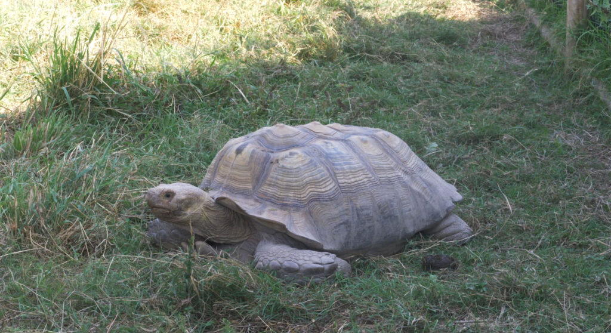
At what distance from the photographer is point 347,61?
562 centimetres

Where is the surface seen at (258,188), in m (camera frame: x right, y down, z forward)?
(-0.23, 0.11, 2.85)

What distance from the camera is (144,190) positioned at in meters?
3.42

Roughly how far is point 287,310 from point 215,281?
1.04 feet

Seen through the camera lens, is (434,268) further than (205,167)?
No

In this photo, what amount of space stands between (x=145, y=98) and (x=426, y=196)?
231cm

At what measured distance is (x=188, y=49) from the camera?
526 cm

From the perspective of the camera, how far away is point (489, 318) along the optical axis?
2426 mm

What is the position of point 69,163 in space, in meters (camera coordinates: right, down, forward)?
(-1.33, -0.02, 3.38)

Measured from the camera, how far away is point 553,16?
5.97 metres

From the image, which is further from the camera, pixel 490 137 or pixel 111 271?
pixel 490 137

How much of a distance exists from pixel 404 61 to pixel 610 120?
2.01m

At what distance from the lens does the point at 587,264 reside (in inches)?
112

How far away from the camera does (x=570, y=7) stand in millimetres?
5098

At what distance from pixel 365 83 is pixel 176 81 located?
1.63 meters

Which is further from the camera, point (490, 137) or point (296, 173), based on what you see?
point (490, 137)

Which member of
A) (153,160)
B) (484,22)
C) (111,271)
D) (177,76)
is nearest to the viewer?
(111,271)

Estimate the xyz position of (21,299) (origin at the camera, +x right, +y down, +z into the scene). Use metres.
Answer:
(-1.16, 0.55, 2.44)

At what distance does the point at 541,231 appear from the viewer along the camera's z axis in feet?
10.5

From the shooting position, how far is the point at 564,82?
5035mm

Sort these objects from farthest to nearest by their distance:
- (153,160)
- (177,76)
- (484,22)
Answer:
(484,22)
(177,76)
(153,160)

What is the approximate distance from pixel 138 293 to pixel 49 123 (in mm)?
1761

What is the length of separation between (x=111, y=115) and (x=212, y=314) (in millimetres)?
2364
